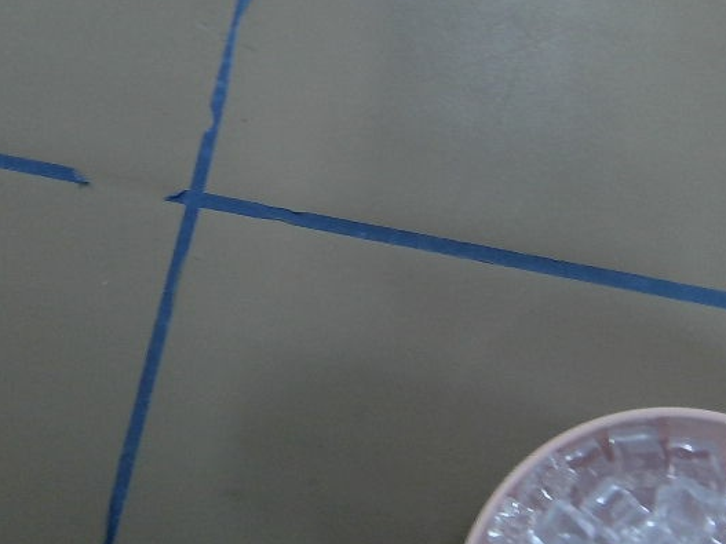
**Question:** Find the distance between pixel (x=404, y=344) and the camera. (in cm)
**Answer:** 39.1

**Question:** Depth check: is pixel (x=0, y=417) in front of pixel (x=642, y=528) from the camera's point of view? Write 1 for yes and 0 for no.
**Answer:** 0

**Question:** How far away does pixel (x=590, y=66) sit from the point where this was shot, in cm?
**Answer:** 39.7

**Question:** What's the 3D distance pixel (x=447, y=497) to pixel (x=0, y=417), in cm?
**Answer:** 28.5

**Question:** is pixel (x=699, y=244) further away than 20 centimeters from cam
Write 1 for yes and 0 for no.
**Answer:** 1

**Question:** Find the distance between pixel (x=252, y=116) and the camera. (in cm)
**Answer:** 41.8

